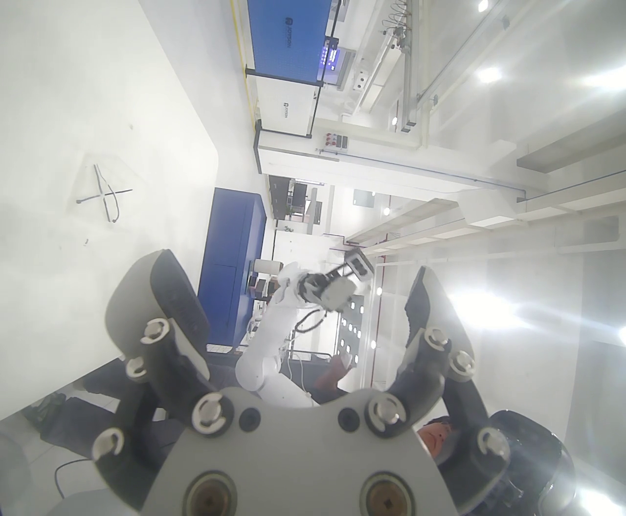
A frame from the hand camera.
What depth does the camera see the point at column 115, row 147 at? Roughly is fine. Write numbers in words.
Answer:
one foot
Estimate how far from the lens the point at column 532, row 59 is. Roughly is fine. Write numbers in words.
Answer:
ten feet
The point at column 416, row 117: how much farther than the point at column 117, row 27? Roughly is fine. Write numbers in words.
Answer:
fourteen feet
depth from camera for the point at column 218, row 129
Roughly is fine. Write numbers in words.
Answer:
nine feet
how far apart the point at column 218, row 129 and the point at column 49, row 182
Roughly is fine. Write numbers in words.
Answer:
nine feet
Quick one: depth of the point at column 242, row 101? Roughly is fine. Write numbers in words.
Answer:
eleven feet
distance the point at column 117, row 27 and the point at column 532, row 59
Roughly is fine. Write numbers in words.
Answer:
seventeen feet
